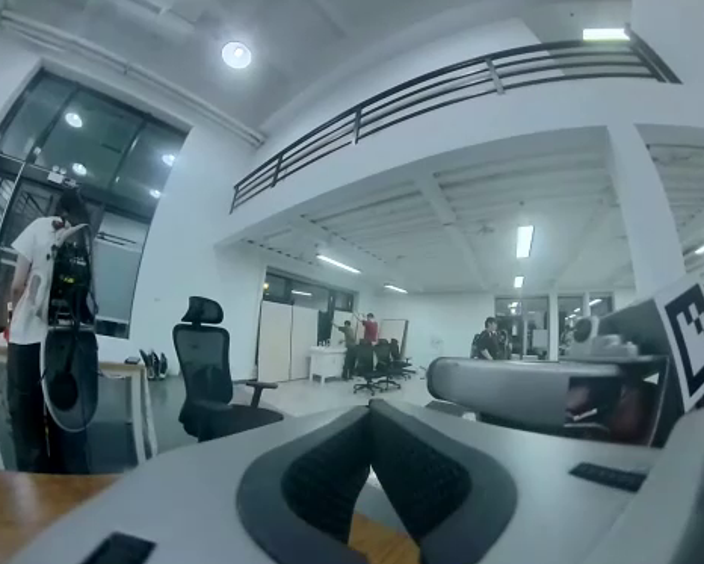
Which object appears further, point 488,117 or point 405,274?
point 405,274

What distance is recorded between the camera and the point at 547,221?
7.265 feet

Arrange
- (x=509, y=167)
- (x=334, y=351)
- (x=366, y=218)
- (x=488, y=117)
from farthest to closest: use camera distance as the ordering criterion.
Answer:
1. (x=334, y=351)
2. (x=366, y=218)
3. (x=509, y=167)
4. (x=488, y=117)

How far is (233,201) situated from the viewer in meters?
3.84

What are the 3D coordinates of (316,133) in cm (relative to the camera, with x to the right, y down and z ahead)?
(-46.8, -188.7, 263.4)

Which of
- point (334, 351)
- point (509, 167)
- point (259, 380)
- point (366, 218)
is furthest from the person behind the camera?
point (334, 351)

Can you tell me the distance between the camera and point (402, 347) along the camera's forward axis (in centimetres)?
507.8

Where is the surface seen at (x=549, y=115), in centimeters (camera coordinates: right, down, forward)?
(120.8, -107.3, 95.9)

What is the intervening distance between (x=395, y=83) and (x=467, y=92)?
3.493ft

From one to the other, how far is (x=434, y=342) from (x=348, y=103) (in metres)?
4.73

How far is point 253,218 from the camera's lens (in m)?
2.95

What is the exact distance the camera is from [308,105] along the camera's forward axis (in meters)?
3.27

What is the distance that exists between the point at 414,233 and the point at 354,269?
156.4 centimetres

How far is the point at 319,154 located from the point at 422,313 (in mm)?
4032

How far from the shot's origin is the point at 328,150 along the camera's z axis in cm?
240.4

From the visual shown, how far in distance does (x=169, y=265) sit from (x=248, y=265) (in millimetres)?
1416

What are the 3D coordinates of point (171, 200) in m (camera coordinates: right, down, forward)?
(-2.933, -1.346, 3.110)

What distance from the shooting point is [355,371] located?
4.62 metres

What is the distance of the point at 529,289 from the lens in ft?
13.73

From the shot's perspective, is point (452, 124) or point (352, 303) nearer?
point (452, 124)

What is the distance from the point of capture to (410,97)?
183.7cm

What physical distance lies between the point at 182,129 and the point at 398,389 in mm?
6558

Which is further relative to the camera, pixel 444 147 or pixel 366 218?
pixel 366 218
